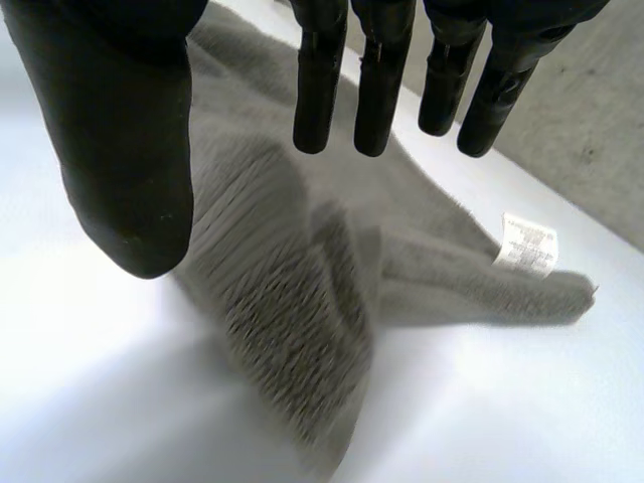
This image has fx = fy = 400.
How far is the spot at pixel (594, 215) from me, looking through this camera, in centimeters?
Roughly 61.9 centimeters.
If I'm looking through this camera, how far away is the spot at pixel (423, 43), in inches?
Roughly 29.5 inches.
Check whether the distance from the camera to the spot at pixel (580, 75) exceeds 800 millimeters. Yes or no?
No.
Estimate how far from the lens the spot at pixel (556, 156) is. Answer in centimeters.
Roughly 63.9 centimeters.
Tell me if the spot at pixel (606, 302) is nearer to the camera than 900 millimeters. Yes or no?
Yes.
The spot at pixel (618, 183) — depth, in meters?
Roughly 0.592 meters.
